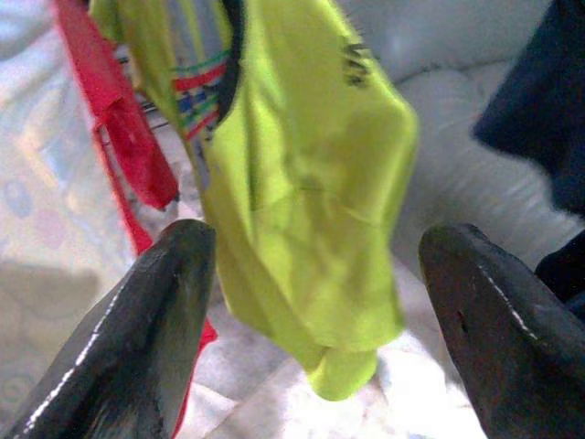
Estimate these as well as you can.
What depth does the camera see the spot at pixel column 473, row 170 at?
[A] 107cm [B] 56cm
[B] 56cm
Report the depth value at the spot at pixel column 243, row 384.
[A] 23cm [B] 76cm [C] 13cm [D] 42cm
[B] 76cm
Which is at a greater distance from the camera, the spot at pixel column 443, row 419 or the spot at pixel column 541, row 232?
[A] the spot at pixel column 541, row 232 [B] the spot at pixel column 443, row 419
[B] the spot at pixel column 443, row 419
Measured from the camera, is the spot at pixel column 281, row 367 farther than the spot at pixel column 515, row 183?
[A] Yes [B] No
[A] Yes
